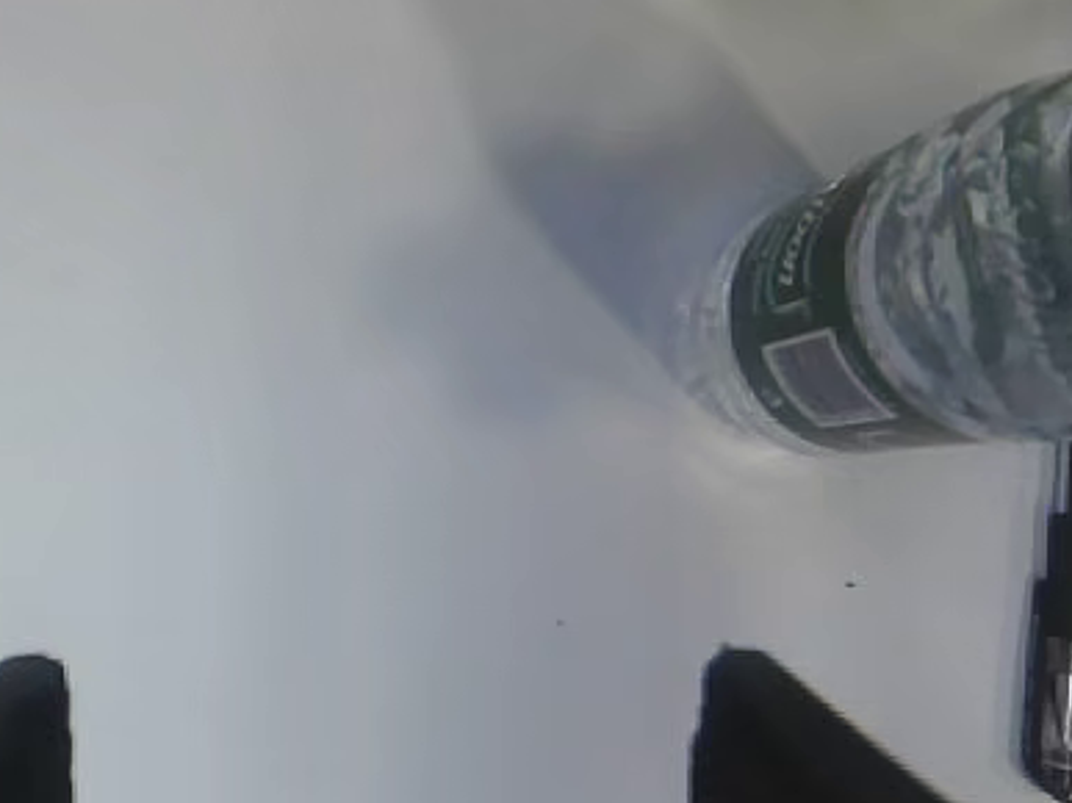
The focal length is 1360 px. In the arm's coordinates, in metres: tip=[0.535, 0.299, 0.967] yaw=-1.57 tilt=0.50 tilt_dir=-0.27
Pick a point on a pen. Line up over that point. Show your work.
Pen: at (1062, 638)
Where the gripper would land: (248, 633)
Offset right in the image ≈ 0.193 m
Offset up in the image ≈ 0.000 m
Image right, in the arm's axes = (cos(yaw), sin(yaw)) = (cos(-1.57), sin(-1.57)) = (0.001, -1.000)
Image up, in the arm's axes = (-sin(yaw), cos(yaw)) = (1.000, 0.001)
Move = offset right * image right + offset up * image up = 0.193 * (0.001, -1.000) + 0.000 * (1.000, 0.001) = (0.000, -0.193) m
New position = tip + move = (0.535, 0.299) + (0.000, -0.193) = (0.535, 0.106) m
Length of the move = sqrt(0.000^2 + (-0.193)^2) = 0.193 m
Lined up before the move (within 0.02 m)? 0.193 >= 0.02, so no
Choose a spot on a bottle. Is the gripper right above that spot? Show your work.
Bottle: at (1026, 272)
Where the gripper would land: (248, 633)
Offset right in the image ≈ 0.109 m
Offset up in the image ≈ 0.061 m
Image right, in the arm's axes = (cos(yaw), sin(yaw)) = (cos(-1.57), sin(-1.57)) = (0.001, -1.000)
Image up, in the arm's axes = (-sin(yaw), cos(yaw)) = (1.000, 0.001)
Move = offset right * image right + offset up * image up = 0.109 * (0.001, -1.000) + 0.061 * (1.000, 0.001) = (0.061, -0.109) m
New position = tip + move = (0.535, 0.299) + (0.061, -0.109) = (0.596, 0.190) m
Length of the move = sqrt(0.061^2 + (-0.109)^2) = 0.125 m
Lined up (within 0.02 m)? 0.125 >= 0.02, so no
